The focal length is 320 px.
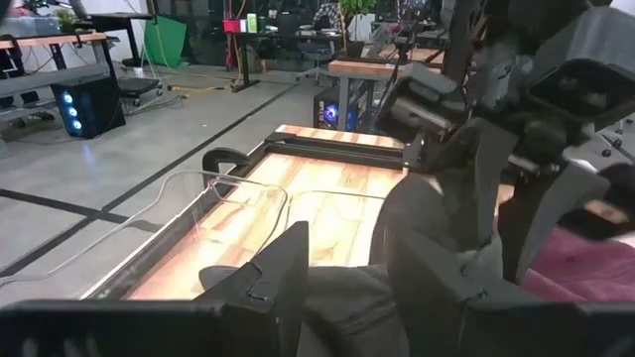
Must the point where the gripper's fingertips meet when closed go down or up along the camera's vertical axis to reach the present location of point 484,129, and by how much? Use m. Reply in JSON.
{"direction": "up", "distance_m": 0.050}

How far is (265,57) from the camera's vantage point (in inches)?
197.34

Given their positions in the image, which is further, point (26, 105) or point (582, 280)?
point (26, 105)

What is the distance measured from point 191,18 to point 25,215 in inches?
156.85

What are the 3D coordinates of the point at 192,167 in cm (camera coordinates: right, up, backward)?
(-99.4, 11.4, -252.0)

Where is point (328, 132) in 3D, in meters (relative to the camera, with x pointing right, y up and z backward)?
(0.026, 0.135, -0.880)

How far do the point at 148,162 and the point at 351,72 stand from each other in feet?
5.906

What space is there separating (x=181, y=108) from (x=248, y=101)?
2.663ft

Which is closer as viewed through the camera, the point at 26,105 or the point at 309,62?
the point at 26,105

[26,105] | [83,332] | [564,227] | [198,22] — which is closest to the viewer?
[83,332]

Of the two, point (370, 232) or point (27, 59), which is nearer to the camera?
point (370, 232)

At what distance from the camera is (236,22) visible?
13.564 ft

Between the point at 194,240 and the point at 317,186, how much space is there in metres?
0.246

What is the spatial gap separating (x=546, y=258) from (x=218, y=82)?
503.1 centimetres

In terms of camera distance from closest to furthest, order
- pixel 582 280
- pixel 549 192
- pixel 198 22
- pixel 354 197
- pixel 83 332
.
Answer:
1. pixel 83 332
2. pixel 549 192
3. pixel 582 280
4. pixel 354 197
5. pixel 198 22

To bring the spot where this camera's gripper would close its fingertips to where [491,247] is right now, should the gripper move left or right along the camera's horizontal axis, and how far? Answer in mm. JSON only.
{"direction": "right", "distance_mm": 89}

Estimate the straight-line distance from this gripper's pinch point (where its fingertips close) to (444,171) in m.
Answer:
0.129

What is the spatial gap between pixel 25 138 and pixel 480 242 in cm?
395.8

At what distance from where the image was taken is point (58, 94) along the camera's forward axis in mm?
2784

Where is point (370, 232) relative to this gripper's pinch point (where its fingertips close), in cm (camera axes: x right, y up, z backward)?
(6.9, -6.0, -38.9)

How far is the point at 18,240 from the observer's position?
173.2 cm

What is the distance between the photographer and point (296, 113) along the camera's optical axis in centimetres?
368.1

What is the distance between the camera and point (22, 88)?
8.275 feet

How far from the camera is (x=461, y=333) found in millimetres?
61

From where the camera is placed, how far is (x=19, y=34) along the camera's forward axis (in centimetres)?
251.4

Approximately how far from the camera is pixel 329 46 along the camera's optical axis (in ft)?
15.220

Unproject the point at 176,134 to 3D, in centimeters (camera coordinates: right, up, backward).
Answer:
(-139.7, 46.1, -311.9)
